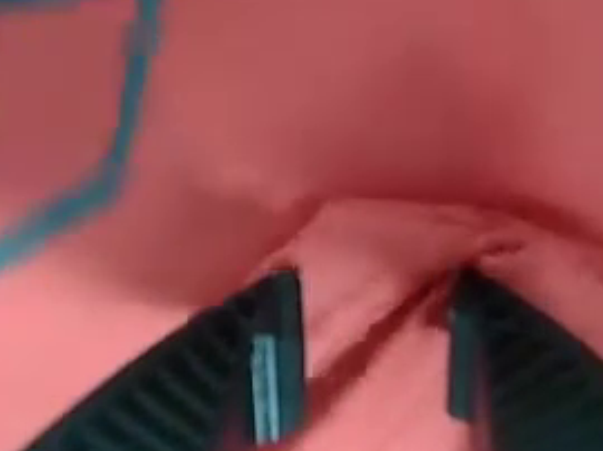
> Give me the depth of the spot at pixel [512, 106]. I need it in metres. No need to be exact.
0.12
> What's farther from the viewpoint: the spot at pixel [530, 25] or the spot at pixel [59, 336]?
spot at pixel [59, 336]
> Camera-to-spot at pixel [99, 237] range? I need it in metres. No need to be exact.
0.14
